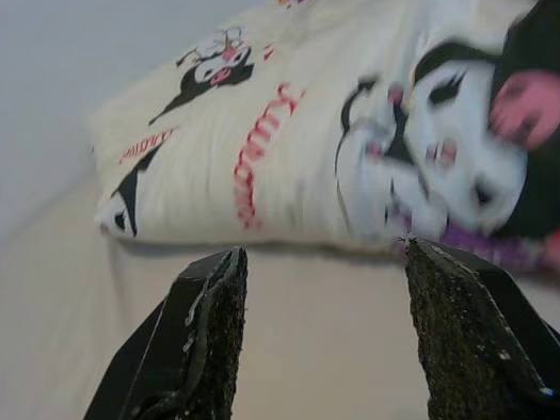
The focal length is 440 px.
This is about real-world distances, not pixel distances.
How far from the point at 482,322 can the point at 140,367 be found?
54 mm

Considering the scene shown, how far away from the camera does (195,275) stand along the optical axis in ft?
0.279

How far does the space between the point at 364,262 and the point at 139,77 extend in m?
0.679

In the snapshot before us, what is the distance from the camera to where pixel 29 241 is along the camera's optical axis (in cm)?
79.5

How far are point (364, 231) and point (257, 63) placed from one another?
0.455 meters

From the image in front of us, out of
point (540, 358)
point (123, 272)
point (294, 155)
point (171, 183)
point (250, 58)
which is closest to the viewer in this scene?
point (540, 358)

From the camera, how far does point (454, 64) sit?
11.34 inches

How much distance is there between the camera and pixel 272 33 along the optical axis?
0.751 metres

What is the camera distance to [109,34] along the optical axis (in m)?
0.815

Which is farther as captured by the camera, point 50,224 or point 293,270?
point 50,224

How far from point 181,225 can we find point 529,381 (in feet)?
1.384

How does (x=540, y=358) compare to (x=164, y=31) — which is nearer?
(x=540, y=358)

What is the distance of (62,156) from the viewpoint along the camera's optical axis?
0.862 meters

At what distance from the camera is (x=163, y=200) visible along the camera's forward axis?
44.9 centimetres

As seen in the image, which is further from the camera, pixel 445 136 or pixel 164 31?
pixel 164 31

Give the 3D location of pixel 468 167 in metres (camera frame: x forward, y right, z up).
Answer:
(0.254, 0.110, 0.024)

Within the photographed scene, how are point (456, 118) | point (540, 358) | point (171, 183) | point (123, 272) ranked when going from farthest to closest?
1. point (123, 272)
2. point (171, 183)
3. point (456, 118)
4. point (540, 358)

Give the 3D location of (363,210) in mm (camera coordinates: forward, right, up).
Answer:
(311, 59, -1)

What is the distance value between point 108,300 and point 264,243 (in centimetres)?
21.6

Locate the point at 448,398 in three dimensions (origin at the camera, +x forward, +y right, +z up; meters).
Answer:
(0.082, 0.032, -0.036)

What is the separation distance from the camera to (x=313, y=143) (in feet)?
1.103

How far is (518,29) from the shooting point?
11.05 inches

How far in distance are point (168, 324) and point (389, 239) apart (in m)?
0.268
